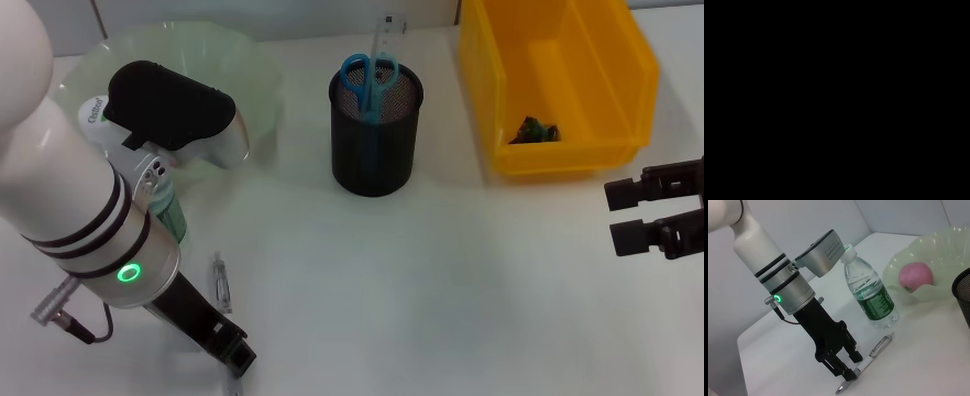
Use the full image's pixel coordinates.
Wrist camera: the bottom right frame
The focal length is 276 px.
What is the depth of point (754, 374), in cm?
66.1
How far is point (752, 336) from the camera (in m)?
0.844
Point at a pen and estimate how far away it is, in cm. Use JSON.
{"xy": [881, 345], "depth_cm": 51.1}
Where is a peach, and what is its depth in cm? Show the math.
Location: (916, 276)
Endpoints: (899, 282), (931, 270)
Size in the image = √((931 - 899)² + (282 - 270)²) = 34 px
Actual size ≈ 6.6 cm
Depth = focal length × actual size / size in the image = 276 × 6.6 / 34 = 53.6 cm
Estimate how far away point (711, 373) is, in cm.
91.6
